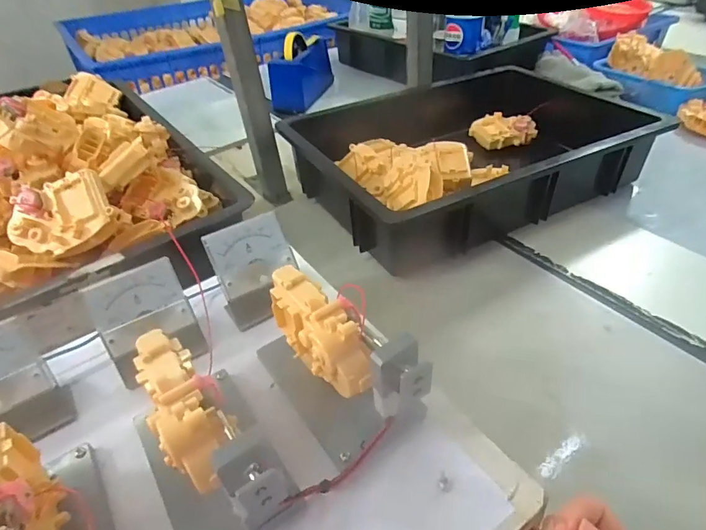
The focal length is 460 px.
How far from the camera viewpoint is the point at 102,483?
11.56 inches

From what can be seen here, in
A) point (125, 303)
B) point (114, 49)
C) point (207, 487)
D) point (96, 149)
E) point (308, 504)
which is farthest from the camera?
point (114, 49)

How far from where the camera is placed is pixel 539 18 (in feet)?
3.675

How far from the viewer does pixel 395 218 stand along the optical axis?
468 mm

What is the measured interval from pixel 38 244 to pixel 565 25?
1.134m

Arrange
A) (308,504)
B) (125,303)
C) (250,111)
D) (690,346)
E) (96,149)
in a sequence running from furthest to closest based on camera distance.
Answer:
(250,111), (96,149), (690,346), (125,303), (308,504)

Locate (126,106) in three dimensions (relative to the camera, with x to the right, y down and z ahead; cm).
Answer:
(-40.6, -28.4, 82.3)

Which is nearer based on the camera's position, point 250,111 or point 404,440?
point 404,440

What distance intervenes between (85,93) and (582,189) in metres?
0.806

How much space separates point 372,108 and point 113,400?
52.8 cm

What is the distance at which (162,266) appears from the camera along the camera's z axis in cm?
35.0

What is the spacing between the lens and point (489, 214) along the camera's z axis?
572mm

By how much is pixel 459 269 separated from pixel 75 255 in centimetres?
39.8

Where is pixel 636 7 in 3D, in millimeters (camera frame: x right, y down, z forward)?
(656, -595, 1063)

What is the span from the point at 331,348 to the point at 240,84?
17.28 inches

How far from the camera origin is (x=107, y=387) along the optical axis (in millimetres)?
358

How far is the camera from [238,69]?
0.575 m

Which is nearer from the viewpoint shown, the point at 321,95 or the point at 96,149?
the point at 96,149

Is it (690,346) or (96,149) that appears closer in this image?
(690,346)

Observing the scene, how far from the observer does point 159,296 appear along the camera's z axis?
348 millimetres

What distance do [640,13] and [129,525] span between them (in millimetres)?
1327

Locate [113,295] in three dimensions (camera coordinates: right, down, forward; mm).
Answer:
(-175, 22, 336)

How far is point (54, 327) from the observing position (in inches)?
17.44
